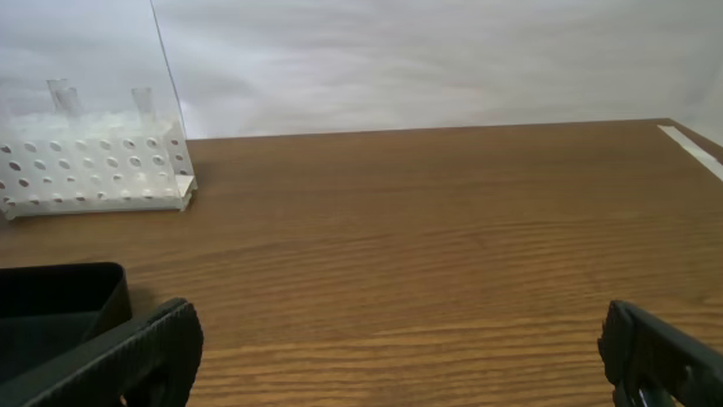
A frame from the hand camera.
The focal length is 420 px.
Quick one: lateral offset from the jaws to the rack seen at [89, 167]? Answer in cm. Number only. Count right as positive.
=> -31.0
Along the approach axis only, how far from the fingertips to the black tray seen at [52, 302]? Answer in cm. Number only.
=> 16.1
Left or right: which way must the jaws travel to line up with the black tray seen at [52, 302]?
=> left
gripper pushed 70 cm where it points... still short of the rack seen at [89, 167]? Write 1 for yes and 0 for no.
=> 0
